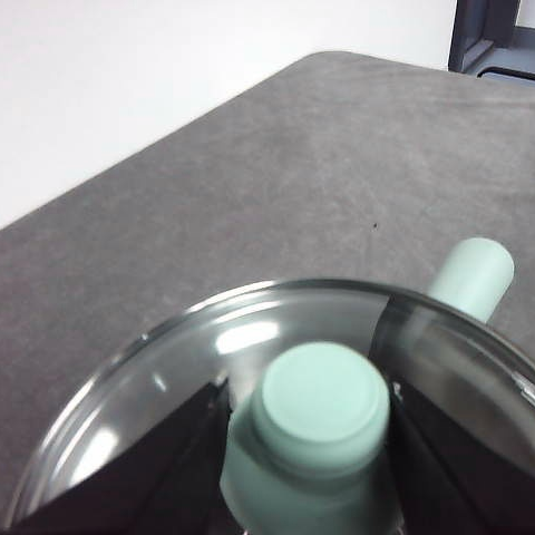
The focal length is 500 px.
Q1. left or right to line up w/ the lid located at (474, 376)?
1) left
2) right
A1. 2

Q2. Can you tell how far the lid located at (474, 376) is from the camera?
1) 34.2 cm
2) 17.3 cm
A2. 2

